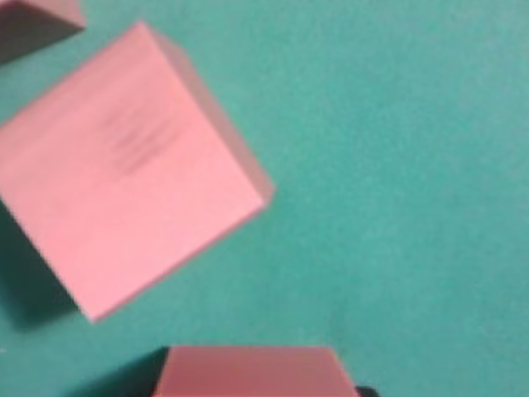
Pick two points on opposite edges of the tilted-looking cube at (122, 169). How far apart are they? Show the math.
Actual span ≈ 2.9 cm
Edges: (60, 82), (187, 258)
Span in the image = √((187 - 60)² + (258 - 82)²) = 217 px
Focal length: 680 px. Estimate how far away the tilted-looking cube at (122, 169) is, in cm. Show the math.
Depth = focal length × actual span / span in the image = 680 × 2.9 / 217 = 9.1 cm
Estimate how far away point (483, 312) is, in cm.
12.3
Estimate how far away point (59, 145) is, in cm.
9.4
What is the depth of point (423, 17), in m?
0.115
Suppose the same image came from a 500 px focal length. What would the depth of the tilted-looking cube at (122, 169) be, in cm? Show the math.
Depth = focal length × actual span / span in the image = 500 × 2.9 / 217 = 6.7 cm
